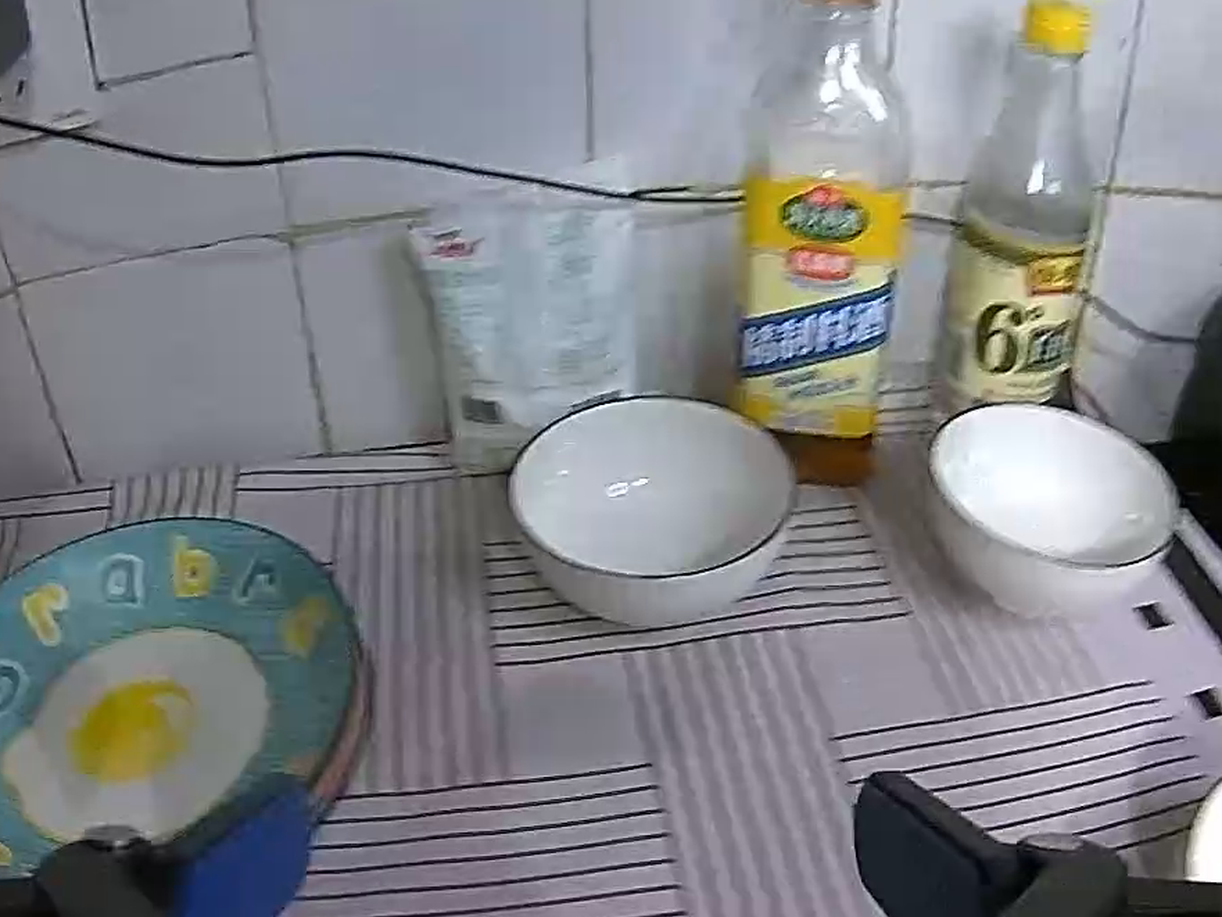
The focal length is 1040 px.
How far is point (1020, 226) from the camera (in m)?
0.44
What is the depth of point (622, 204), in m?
0.47
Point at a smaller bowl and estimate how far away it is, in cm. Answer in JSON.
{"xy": [652, 508], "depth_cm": 47.4}
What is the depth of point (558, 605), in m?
0.46
